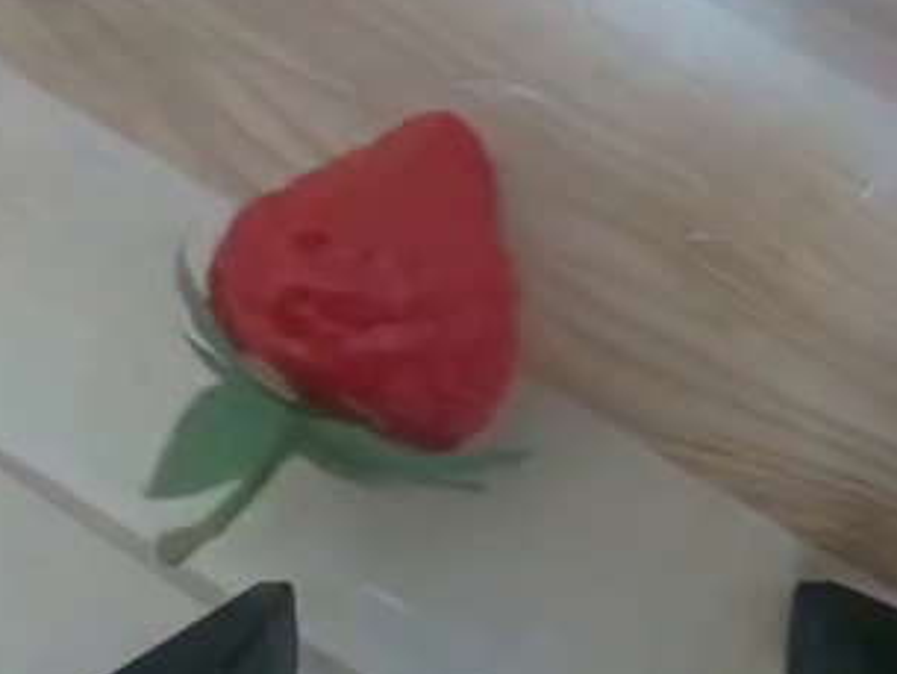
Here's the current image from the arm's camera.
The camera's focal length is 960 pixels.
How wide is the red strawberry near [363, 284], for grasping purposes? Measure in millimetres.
Around 28 mm.
